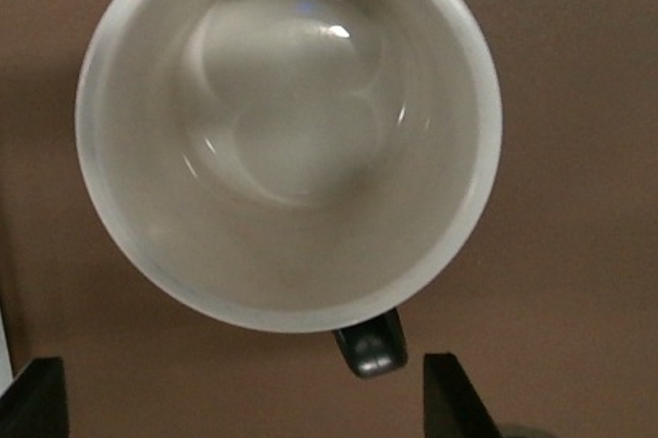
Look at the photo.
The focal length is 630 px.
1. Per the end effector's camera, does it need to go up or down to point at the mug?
up
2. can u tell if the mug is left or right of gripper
right
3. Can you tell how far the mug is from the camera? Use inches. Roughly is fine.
9
